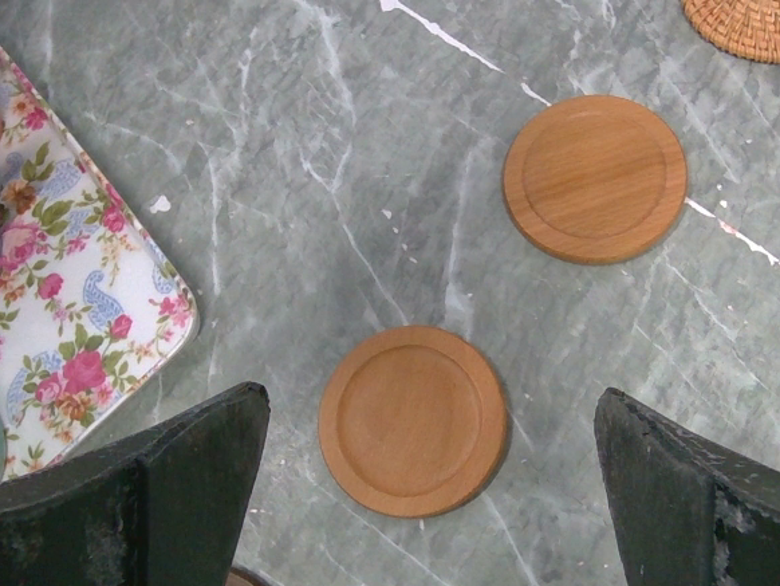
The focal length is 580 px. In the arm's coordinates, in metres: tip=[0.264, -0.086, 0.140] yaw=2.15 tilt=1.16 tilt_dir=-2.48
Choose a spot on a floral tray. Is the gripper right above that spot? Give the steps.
Floral tray: pixel (52, 335)
Going straight down, the gripper lands at: (485, 433)
Gap right in the picture ≈ -0.240 m
Gap up in the picture ≈ 0.053 m
Picture right, in the arm's axes = (cos(yaw), sin(yaw)) = (cos(2.15), sin(2.15)) = (-0.547, 0.837)
Picture up, in the arm's axes = (-sin(yaw), cos(yaw)) = (-0.837, -0.547)
Move = gap right × picture right + gap up × picture up = -0.240 × (-0.547, 0.837) + 0.053 × (-0.837, -0.547) = (0.087, -0.230) m
New position = tip + move = (0.264, -0.086) + (0.087, -0.230) = (0.351, -0.316) m
Distance to move = √(0.087² + (-0.230)²) = 0.246 m
Lined up (within 0.02 m)? 0.246 ≥ 0.02, so no
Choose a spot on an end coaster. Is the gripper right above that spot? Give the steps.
End coaster: pixel (597, 161)
Going straight down, the gripper lands at: (485, 433)
Gap right in the picture ≈ 0.057 m
Gap up in the picture ≈ 0.133 m
Picture right, in the arm's axes = (cos(yaw), sin(yaw)) = (cos(2.15), sin(2.15)) = (-0.547, 0.837)
Picture up, in the arm's axes = (-sin(yaw), cos(yaw)) = (-0.837, -0.547)
Move = gap right × picture right + gap up × picture up = 0.057 × (-0.547, 0.837) + 0.133 × (-0.837, -0.547) = (-0.143, -0.025) m
New position = tip + move = (0.264, -0.086) + (-0.143, -0.025) = (0.121, -0.111) m
Distance to move = √((-0.143)² + (-0.025)²) = 0.145 m
Lined up (within 0.02 m)? 0.145 ≥ 0.02, so no
